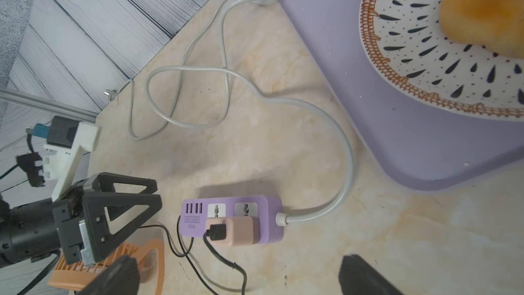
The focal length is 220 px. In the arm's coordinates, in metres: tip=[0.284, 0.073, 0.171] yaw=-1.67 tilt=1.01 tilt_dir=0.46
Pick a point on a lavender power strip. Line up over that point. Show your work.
Lavender power strip: pixel (260, 206)
Spot straight below the gripper: (350, 228)
Gap right in the image ≈ -0.081 m
Gap up in the image ≈ 0.018 m
Image right, in the arm's axes = (cos(yaw), sin(yaw)) = (cos(-1.67), sin(-1.67)) = (-0.099, -0.995)
Image up, in the arm's axes = (-sin(yaw), cos(yaw)) = (0.995, -0.099)
Move = gap right * image right + gap up * image up = -0.081 * (-0.099, -0.995) + 0.018 * (0.995, -0.099) = (0.026, 0.079) m
Goal = tip + move = (0.284, 0.073) + (0.026, 0.079) = (0.310, 0.152) m
Length of the move = sqrt(0.026^2 + 0.079^2) = 0.083 m
Lined up before the move (within 0.02 m)? 0.083 >= 0.02, so no
